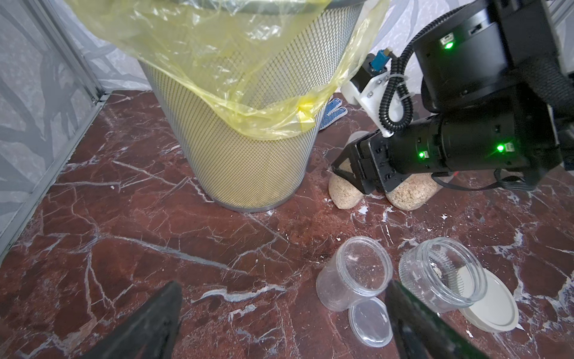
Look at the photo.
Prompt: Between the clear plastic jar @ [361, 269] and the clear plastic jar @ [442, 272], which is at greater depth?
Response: The clear plastic jar @ [442, 272].

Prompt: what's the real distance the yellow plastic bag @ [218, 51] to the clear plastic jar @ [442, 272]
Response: 403 mm.

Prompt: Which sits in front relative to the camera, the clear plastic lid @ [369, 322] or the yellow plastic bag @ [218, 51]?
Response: The yellow plastic bag.

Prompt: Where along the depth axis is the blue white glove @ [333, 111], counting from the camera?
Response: 537 mm.

